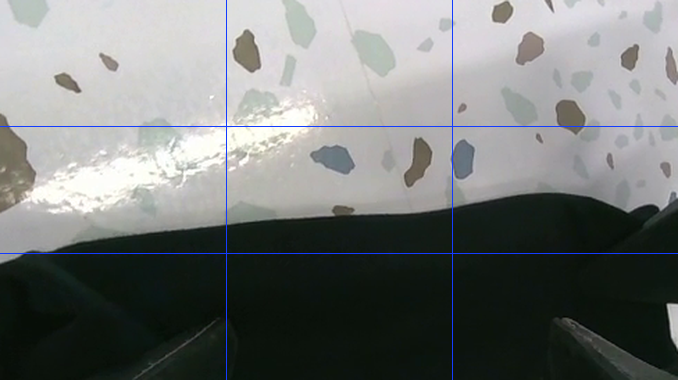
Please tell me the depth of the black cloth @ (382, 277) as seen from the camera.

~7.1 inches.

